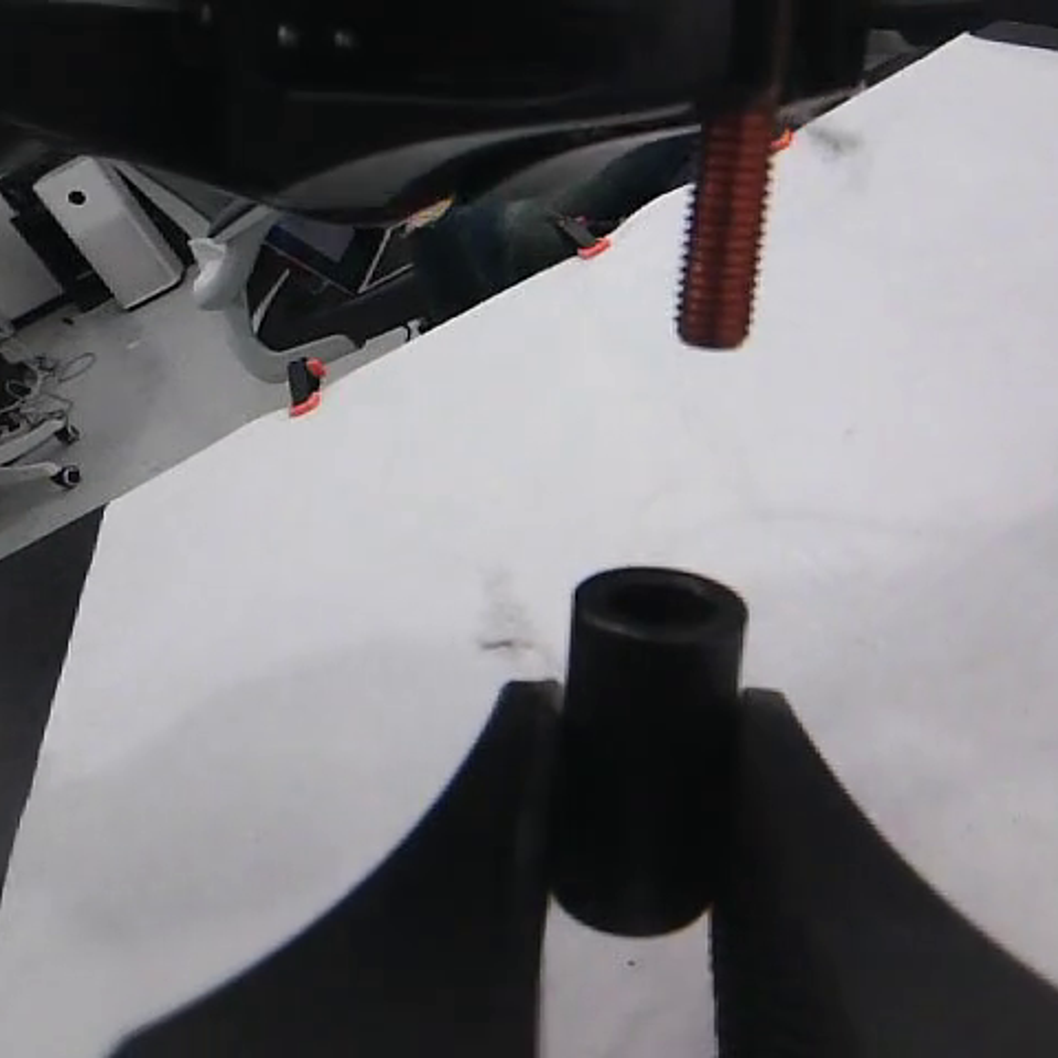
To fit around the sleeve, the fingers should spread 1.7 cm.
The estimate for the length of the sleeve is 3.6 cm.
